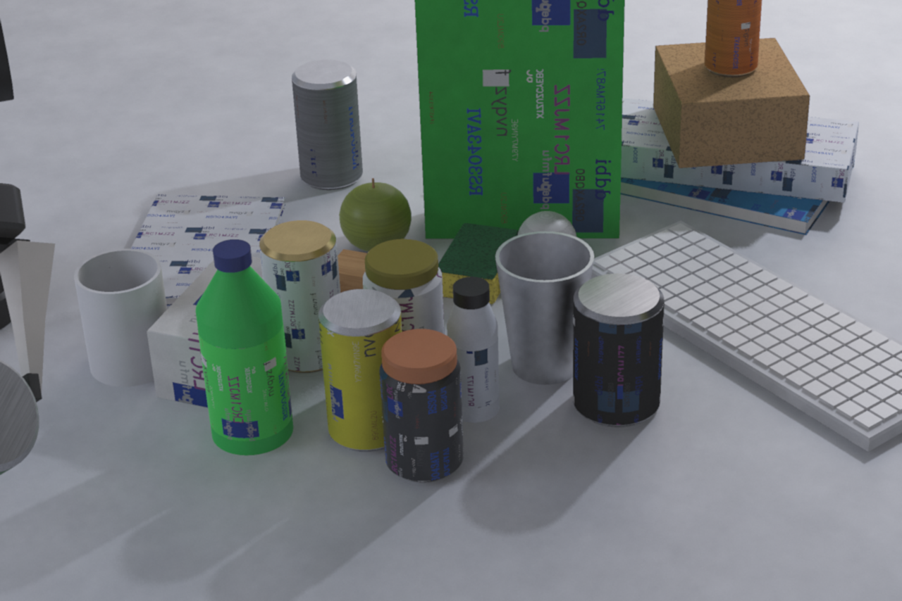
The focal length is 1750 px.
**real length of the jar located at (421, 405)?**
Roughly 0.4 ft.

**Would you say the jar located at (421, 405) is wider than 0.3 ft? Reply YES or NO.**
NO.

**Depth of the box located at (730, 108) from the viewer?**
Roughly 5.6 ft.

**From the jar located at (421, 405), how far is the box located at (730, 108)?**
Roughly 1.7 ft.

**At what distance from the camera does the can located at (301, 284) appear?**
Roughly 4.9 ft.

